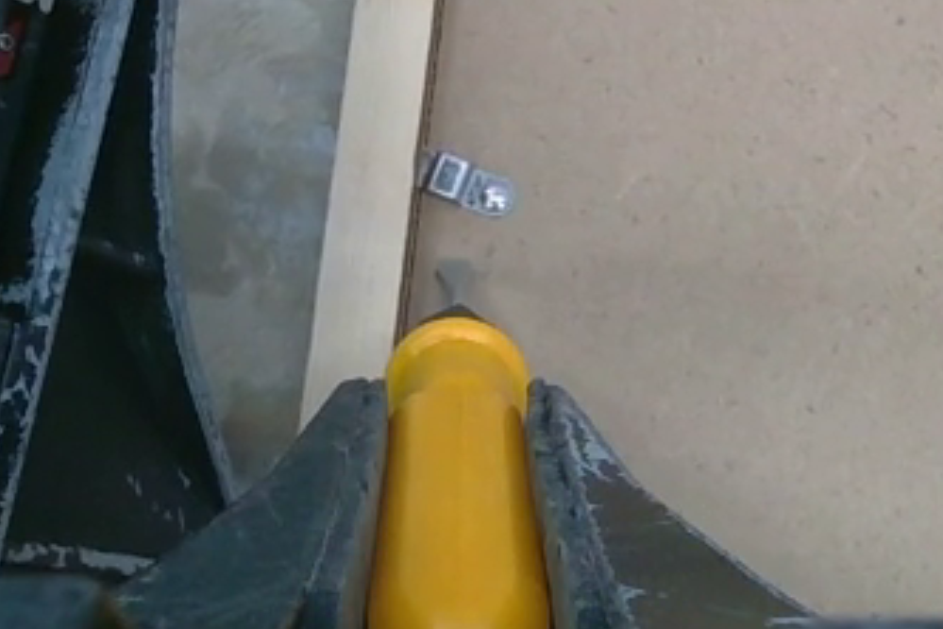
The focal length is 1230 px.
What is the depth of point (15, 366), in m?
0.142
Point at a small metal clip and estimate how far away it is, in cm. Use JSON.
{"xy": [451, 179], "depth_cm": 23.6}
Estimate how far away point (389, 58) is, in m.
0.233
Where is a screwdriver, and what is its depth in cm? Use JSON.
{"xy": [460, 568], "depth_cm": 10.9}
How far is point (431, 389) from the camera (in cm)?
14.3
